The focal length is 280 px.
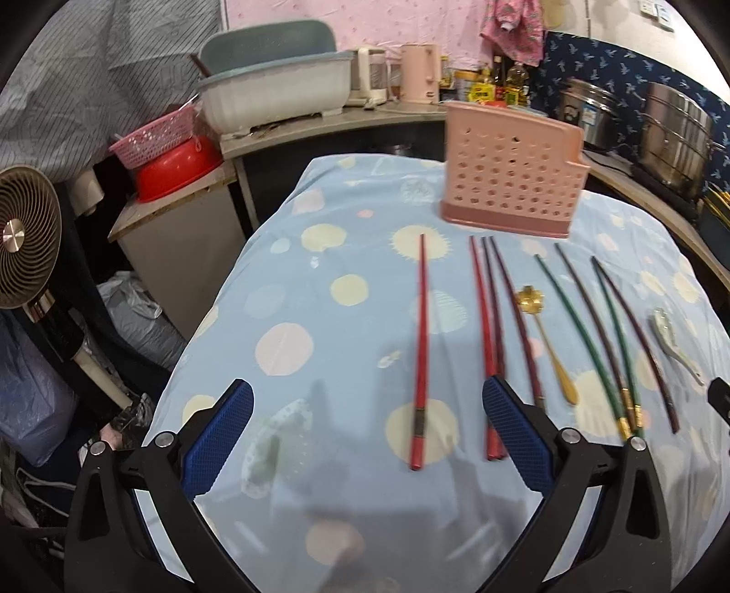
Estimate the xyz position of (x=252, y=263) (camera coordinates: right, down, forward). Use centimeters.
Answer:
(-12.4, -3.6, 28.9)

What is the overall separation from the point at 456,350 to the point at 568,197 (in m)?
0.255

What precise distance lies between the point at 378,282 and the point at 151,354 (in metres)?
0.760

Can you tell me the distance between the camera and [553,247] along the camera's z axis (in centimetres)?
28.7

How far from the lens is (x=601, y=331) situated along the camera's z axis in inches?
7.68

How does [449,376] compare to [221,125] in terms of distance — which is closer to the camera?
[449,376]

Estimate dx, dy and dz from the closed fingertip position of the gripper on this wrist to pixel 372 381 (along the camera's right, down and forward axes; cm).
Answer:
(0.5, 2.4, 5.7)

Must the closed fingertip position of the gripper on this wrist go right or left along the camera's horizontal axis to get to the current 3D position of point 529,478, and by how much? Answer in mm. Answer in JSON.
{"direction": "right", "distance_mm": 52}

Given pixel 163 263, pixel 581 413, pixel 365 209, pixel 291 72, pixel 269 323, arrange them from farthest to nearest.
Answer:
pixel 163 263 > pixel 291 72 > pixel 365 209 > pixel 269 323 > pixel 581 413

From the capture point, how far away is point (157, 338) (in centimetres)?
65.7

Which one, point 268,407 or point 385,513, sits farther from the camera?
point 268,407

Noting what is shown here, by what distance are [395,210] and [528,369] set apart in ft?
0.826

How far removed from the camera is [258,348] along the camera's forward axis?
8.16 inches

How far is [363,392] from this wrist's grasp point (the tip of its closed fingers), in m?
0.059

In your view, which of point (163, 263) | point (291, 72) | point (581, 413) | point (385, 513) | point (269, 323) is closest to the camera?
point (385, 513)

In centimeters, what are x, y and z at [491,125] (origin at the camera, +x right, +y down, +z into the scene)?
(13.2, -17.9, 23.4)

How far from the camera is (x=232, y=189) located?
0.589m

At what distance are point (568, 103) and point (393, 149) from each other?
0.702 meters

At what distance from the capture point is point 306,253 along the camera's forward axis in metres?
0.292

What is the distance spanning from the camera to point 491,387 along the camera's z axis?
105 millimetres

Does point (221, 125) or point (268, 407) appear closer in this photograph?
point (268, 407)

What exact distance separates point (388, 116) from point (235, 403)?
0.724m

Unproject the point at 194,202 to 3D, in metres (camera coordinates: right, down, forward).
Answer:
(-0.399, -0.219, 0.543)

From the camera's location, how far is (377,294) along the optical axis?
0.246 m

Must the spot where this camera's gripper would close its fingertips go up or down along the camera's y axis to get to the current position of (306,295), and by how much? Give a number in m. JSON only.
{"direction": "up", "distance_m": 0.036}

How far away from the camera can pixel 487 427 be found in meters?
0.157

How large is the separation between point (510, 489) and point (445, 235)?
26.1cm
